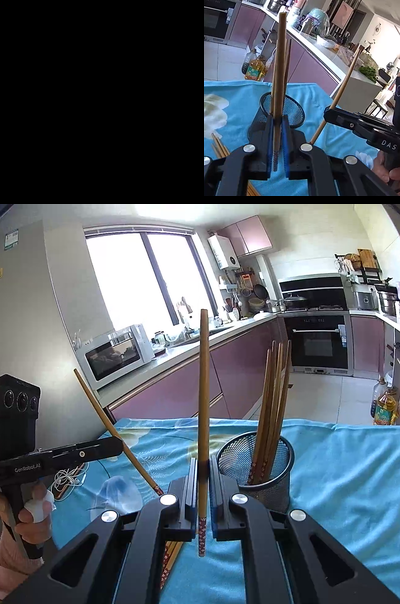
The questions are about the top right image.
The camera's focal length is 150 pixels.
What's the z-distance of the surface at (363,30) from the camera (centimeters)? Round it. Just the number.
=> 428
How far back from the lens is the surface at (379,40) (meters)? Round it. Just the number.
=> 4.36
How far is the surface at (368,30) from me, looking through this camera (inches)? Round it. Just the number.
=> 166
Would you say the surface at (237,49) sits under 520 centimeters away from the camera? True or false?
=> True
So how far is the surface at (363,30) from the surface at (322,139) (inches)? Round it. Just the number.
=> 195
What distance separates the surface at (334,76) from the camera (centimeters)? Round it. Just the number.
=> 84
